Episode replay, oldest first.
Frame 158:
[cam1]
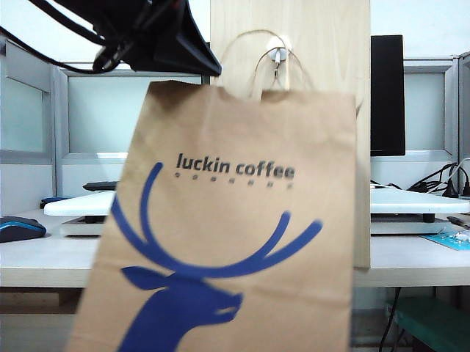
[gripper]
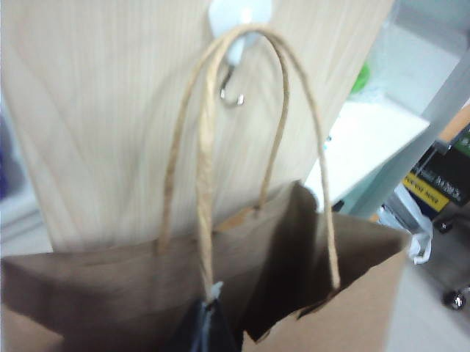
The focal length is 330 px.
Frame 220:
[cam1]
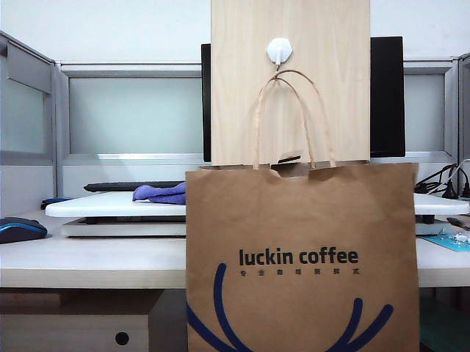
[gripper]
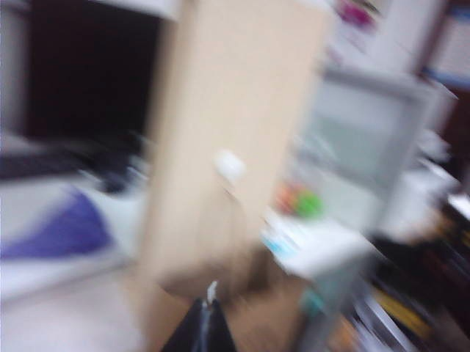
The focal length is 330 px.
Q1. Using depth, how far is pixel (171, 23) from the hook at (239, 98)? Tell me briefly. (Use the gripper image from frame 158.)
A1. Roughly 5.4 centimetres in a straight line.

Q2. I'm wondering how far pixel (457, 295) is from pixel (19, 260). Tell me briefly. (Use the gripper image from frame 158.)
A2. Looks like 165.4 centimetres.

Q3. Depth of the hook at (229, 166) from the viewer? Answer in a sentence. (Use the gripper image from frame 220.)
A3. It's about 44.4 centimetres away.

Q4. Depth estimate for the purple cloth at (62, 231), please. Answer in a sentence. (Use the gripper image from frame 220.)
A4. That's 53.2 centimetres.

